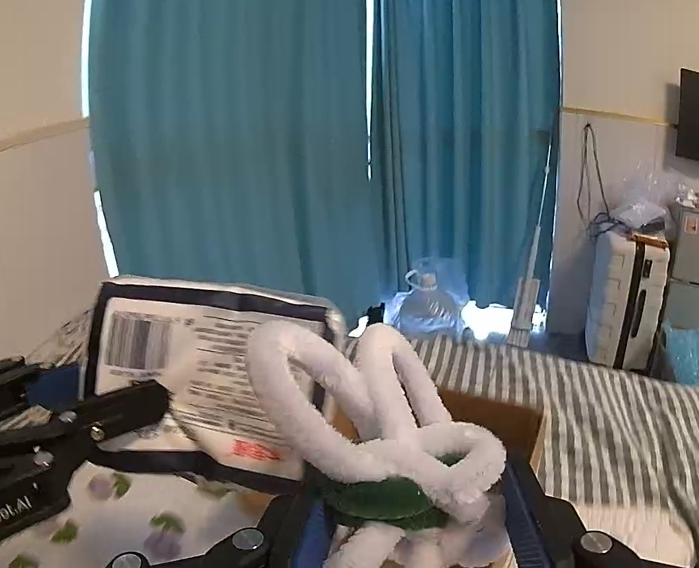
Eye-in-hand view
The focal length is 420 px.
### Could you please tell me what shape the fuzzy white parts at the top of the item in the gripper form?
Rounded loops

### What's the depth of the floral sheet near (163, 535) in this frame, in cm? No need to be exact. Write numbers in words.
thirty-eight centimetres

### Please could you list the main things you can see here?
There are teal curtains, striped and floral bedding, a cardboard box, a package with a barcode, a fuzzy white looped item, a clear plastic jug, a white suitcase and robot grippers.

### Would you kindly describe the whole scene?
A robot gripper holds a fuzzy white looped item with a green part, in front of an open cardboard box on a bed. Another gripper on the left is beside a white package with a dark border and a barcode. Behind them are closed teal curtains, with a white suitcase off to the right.

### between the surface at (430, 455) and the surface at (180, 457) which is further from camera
the surface at (180, 457)

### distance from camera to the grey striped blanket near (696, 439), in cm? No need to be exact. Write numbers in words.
thirty-seven centimetres

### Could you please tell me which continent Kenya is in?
Africa

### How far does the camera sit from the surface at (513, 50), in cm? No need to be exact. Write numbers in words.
one hundred seventy-four centimetres

